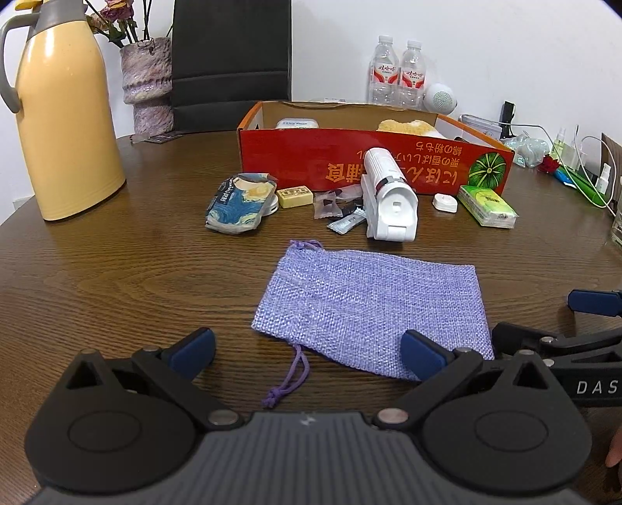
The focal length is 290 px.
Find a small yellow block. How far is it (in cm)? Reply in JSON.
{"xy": [294, 196], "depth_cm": 27.0}
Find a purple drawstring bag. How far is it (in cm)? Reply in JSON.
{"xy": [369, 307], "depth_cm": 16.6}
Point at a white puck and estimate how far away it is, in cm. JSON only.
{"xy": [445, 202], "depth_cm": 28.2}
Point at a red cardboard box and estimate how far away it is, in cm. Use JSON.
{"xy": [291, 155], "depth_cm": 27.7}
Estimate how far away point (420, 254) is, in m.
0.22
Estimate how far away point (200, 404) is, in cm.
6.3
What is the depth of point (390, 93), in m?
0.56
